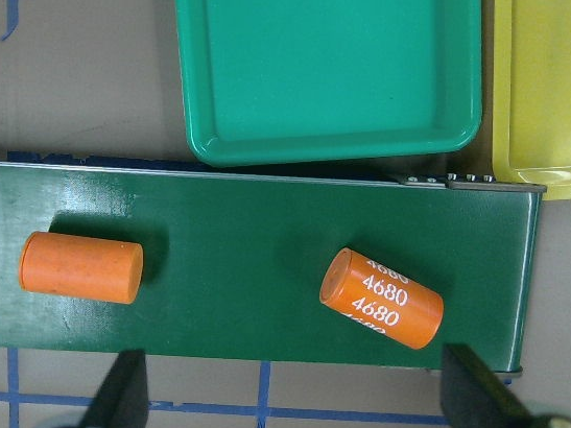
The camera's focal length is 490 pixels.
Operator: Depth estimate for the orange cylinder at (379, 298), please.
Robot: Approx. 36.5 cm
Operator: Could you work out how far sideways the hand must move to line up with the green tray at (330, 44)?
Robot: 5.4 cm to the right
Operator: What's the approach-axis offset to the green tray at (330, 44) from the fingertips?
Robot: Approx. 28.5 cm
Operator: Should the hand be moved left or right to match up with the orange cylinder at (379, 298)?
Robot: Right
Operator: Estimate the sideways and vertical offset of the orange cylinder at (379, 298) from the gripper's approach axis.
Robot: 8.1 cm to the right, 5.1 cm down
